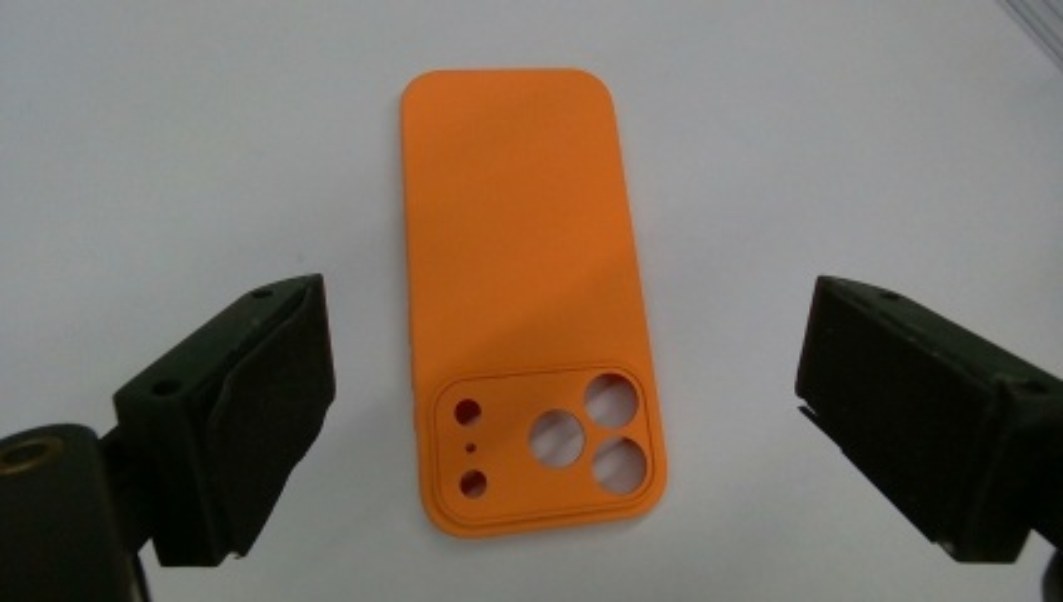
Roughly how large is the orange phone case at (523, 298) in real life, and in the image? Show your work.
Real size ~ 15.1 cm
Opposite edges: (498, 70), (548, 526)
Size in pixels = sqrt((548 - 498)**2 + (526 - 70)**2) = 459 px
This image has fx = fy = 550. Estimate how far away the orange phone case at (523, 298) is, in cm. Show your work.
Depth = focal length * real size / size in pixels = 550 * 15.1 / 459 = 18.1 cm
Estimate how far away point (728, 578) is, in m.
0.173
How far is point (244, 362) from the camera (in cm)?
6.6
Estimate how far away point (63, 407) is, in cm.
16.1
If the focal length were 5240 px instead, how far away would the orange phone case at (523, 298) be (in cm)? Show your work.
Depth = focal length * real size / size in pixels = 5240 * 15.1 / 459 = 172.4 cm
